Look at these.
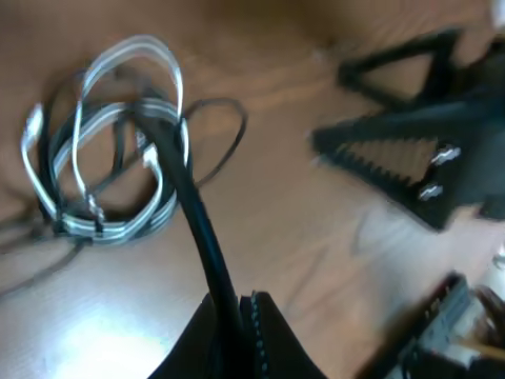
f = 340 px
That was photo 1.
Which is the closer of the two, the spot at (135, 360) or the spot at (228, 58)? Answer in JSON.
{"result": "spot at (135, 360)"}
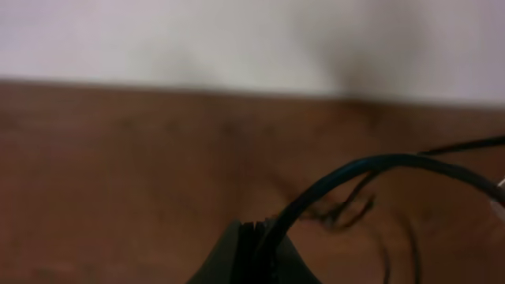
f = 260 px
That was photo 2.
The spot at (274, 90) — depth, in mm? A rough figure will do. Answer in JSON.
{"result_mm": 591}
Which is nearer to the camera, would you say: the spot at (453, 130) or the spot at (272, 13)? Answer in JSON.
{"result": "spot at (272, 13)"}
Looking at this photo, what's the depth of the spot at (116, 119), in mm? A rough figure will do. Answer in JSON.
{"result_mm": 494}
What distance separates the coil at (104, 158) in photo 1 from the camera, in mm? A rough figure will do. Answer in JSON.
{"result_mm": 287}
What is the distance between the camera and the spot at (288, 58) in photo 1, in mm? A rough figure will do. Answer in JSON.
{"result_mm": 407}
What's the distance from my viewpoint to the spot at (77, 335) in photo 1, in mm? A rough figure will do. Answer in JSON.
{"result_mm": 274}
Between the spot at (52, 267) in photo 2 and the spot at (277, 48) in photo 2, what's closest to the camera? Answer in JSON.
{"result": "spot at (52, 267) in photo 2"}
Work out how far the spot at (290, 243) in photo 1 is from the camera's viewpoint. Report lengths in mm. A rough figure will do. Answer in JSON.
{"result_mm": 407}
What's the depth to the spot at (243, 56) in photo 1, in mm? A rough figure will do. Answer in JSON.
{"result_mm": 370}
